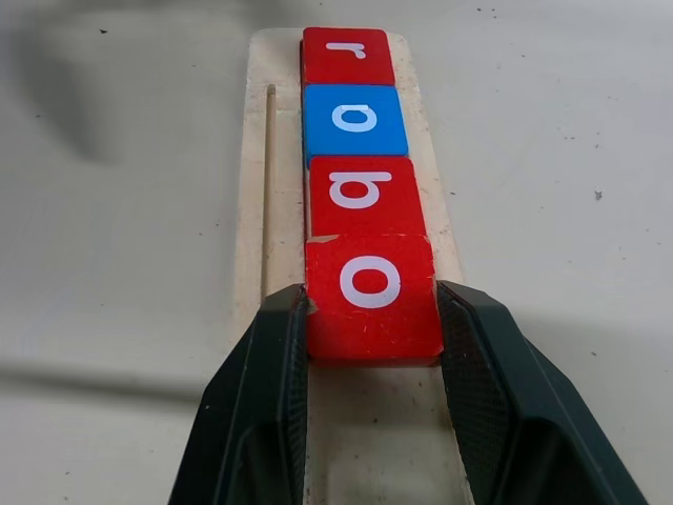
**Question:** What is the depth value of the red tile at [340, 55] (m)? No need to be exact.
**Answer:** 0.14m

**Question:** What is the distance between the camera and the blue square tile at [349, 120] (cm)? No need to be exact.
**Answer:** 13cm

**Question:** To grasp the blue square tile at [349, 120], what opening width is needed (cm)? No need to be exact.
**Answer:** 3cm

